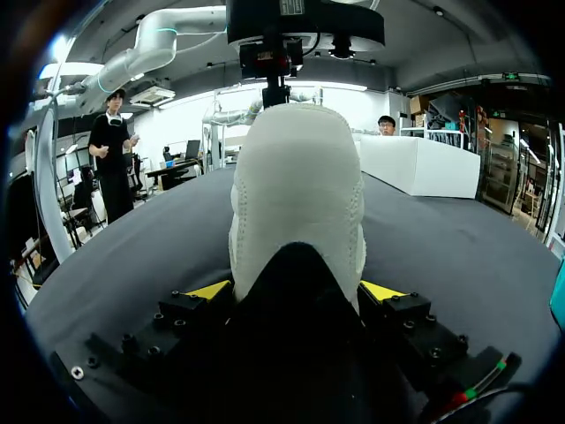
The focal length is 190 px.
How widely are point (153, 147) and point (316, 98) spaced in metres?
5.454

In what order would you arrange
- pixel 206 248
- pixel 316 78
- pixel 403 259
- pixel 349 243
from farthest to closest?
pixel 316 78 → pixel 206 248 → pixel 403 259 → pixel 349 243

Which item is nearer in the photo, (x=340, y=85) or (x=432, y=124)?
(x=432, y=124)

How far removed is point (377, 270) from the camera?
0.154m

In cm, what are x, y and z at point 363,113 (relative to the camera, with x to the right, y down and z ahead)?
(177.1, -271.7, 408.0)

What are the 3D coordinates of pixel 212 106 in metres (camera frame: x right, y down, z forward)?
(-0.877, -1.168, 1.558)

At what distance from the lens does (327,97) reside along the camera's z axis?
4.017 meters

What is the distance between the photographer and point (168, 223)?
25.5cm

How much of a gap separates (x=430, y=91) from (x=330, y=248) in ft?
17.662

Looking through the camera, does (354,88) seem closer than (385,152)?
No

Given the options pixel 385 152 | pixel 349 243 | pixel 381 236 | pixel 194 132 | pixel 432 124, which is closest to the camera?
pixel 349 243

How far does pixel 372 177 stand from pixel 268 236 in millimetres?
567

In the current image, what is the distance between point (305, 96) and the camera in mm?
1374

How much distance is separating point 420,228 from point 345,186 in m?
0.224

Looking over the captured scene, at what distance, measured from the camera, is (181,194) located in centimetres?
42.2

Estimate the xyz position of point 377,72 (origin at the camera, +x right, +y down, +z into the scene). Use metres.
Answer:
(2.184, -3.857, 3.472)

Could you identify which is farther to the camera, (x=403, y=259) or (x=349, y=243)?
(x=403, y=259)

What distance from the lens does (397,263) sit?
0.160 m

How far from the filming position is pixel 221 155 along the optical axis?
82.93 inches

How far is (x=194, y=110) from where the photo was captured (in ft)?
13.046

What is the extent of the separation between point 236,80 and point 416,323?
5.107m

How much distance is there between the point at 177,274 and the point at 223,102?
205.1 centimetres

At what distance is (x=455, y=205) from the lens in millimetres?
326
